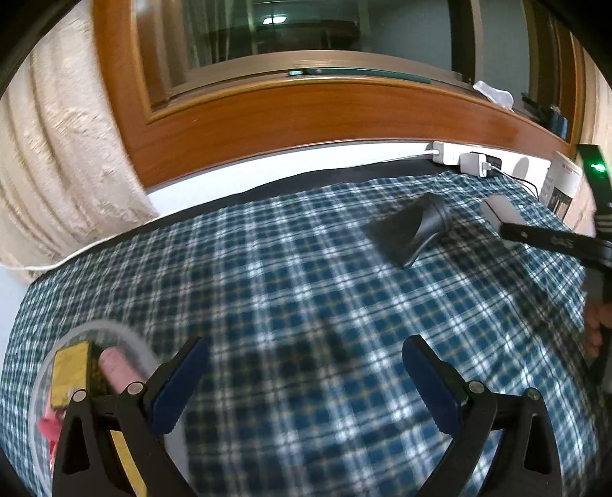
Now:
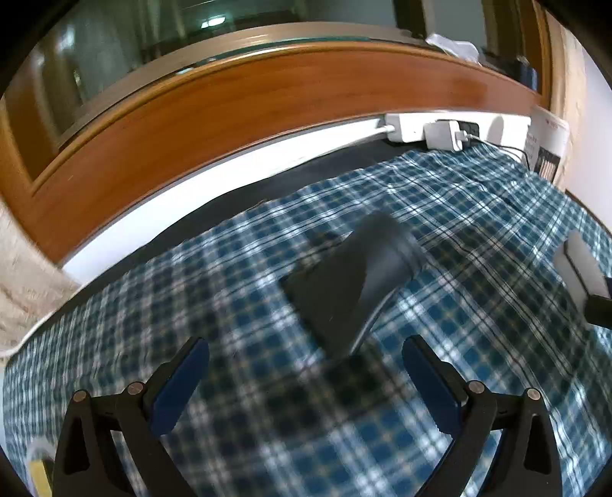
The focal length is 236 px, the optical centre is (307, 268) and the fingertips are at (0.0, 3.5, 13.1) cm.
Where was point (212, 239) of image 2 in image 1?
[306, 197]
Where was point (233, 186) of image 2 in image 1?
[310, 169]
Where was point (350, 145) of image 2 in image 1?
[403, 159]
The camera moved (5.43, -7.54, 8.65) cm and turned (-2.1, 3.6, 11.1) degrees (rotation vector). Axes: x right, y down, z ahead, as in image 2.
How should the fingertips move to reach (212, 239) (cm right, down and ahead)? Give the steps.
In image 1: (306, 197)
Lens distortion: too large to triangulate
Depth by eye ≈ 22.3 cm
Right of the camera ≈ -9.6 cm
Down from the camera ≈ -2.9 cm
From the fingertips = (right, down, depth) - fingertips = (-9.6, -2.9, 22.3) - (0.0, 3.5, 13.1) = (-9.6, -6.4, 9.2) cm
Is that point where the fingertips would close? no
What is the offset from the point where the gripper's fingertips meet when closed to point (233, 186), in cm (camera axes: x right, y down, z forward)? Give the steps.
In image 1: (310, 169)
Lens distortion: too large to triangulate
Depth by eye ≈ 26.2 cm
Right of the camera ≈ -8.9 cm
Down from the camera ≈ -9.9 cm
From the fingertips = (right, down, depth) - fingertips = (-8.9, -9.9, 26.2) - (0.0, 3.5, 13.1) = (-8.9, -13.4, 13.1) cm
Is that point where the fingertips would close? no
